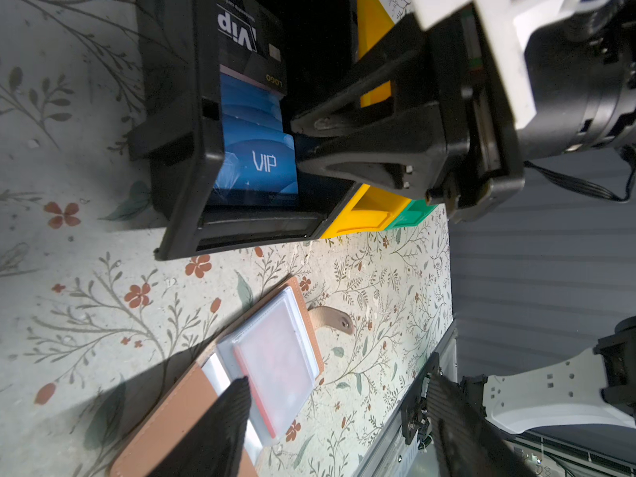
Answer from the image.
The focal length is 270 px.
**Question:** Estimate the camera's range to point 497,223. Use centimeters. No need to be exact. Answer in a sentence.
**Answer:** From the lens, point 497,223 is about 65 cm away.

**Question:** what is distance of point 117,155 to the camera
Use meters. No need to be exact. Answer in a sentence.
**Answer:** The camera sees point 117,155 at a depth of 0.15 m.

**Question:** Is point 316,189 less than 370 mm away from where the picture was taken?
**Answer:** yes

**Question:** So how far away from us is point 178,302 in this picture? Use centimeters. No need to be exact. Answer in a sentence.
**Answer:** Measured from the camera, point 178,302 is 17 cm away.

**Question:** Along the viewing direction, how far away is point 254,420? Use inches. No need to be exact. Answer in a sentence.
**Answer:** The depth of point 254,420 is 8 in.

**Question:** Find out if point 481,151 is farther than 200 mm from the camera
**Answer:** no

